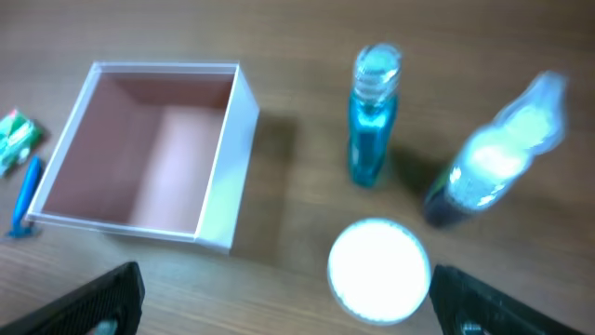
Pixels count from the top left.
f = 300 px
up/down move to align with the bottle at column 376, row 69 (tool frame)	up by 5cm
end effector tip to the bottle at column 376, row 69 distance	17cm
